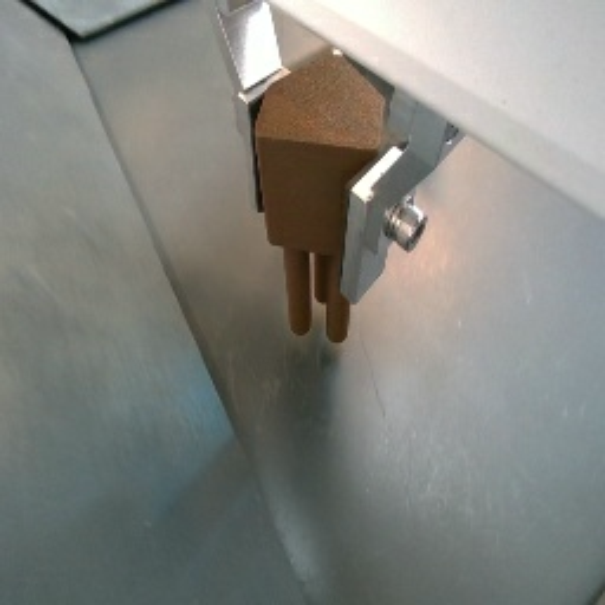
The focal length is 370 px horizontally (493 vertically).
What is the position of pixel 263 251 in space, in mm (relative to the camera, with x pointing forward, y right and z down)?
(242, -21, -25)

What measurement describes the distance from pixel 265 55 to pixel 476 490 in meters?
0.166

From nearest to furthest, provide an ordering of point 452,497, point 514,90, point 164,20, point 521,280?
1. point 514,90
2. point 452,497
3. point 521,280
4. point 164,20

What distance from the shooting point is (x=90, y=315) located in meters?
0.169

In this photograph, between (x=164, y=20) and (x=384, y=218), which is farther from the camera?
(x=164, y=20)

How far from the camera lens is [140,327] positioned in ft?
0.601

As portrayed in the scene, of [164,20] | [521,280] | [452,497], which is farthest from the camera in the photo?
[164,20]

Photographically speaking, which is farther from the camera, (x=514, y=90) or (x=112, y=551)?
(x=112, y=551)

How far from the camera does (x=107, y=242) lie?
208mm

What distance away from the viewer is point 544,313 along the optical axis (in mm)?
208

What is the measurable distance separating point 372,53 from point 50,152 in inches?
9.10

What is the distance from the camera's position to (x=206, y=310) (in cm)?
22.5

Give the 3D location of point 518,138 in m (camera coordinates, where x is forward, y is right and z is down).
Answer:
(0.063, 0.038, -0.021)

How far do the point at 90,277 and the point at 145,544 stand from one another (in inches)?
4.19

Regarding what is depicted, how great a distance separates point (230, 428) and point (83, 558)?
0.250 ft

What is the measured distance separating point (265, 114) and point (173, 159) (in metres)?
0.194

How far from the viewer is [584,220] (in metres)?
0.234

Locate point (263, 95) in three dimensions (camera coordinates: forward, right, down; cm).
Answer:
(12.6, -1.1, -5.3)

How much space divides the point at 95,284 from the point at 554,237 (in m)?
0.268

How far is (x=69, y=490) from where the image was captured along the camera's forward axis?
120mm

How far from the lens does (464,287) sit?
21.9 centimetres

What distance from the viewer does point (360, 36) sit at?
3.14 inches

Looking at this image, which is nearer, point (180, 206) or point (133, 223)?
point (133, 223)
